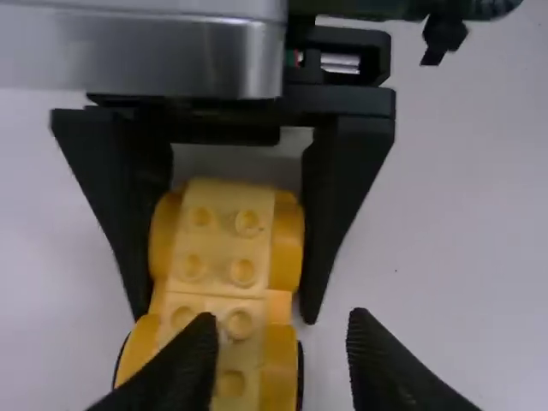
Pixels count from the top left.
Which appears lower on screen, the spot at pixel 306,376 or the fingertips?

The spot at pixel 306,376.

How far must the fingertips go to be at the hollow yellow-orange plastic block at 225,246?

Approximately 32 mm.

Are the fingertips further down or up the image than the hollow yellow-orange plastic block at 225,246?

Down.

